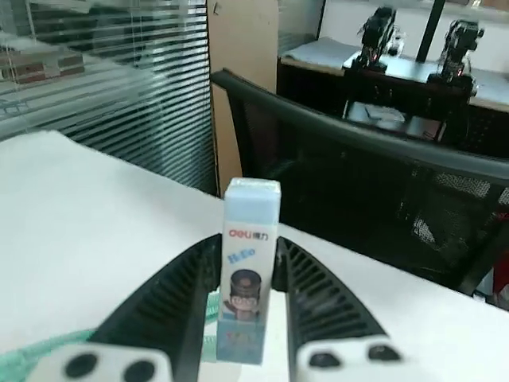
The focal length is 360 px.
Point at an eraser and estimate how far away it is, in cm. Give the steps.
Pixel: (251, 199)
Edge pixels: (222, 268), (272, 273)
Apparent size = sqrt((272 - 222)**2 + (273 - 268)**2) = 50 px
Real size ~ 1.8 cm
Depth = focal length * real size / apparent size = 360 * 1.8 / 50 = 13.0 cm
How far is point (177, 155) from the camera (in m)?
1.19
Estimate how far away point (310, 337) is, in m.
0.08
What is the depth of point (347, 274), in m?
0.46
